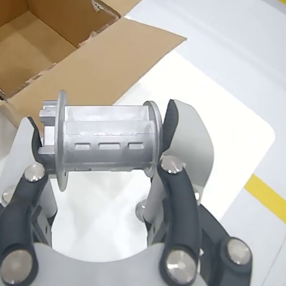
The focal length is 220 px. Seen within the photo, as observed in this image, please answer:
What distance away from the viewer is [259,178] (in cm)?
115.8

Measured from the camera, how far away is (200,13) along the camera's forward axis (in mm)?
1518

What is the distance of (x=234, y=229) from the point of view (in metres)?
1.02

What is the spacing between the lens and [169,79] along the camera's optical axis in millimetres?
521

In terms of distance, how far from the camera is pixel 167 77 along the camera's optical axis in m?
0.52

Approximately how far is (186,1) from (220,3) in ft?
0.88

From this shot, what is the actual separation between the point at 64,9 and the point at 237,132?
0.46m

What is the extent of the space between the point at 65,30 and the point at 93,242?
1.439 feet

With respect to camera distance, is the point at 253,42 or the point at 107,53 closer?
the point at 107,53

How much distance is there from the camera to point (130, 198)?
41.6 cm

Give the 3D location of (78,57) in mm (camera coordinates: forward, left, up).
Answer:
(300, 94, 120)

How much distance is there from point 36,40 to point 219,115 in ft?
1.53

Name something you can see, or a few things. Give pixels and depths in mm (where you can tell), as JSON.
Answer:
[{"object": "box", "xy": [6, 16], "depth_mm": 457}, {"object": "spool", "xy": [107, 143]}]

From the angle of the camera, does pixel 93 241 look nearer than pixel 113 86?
No

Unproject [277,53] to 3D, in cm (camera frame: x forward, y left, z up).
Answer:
(152.2, -91.6, 59.3)

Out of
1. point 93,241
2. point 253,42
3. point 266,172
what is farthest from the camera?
point 253,42

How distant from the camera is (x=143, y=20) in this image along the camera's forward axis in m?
1.38

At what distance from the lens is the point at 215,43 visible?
56.72 inches
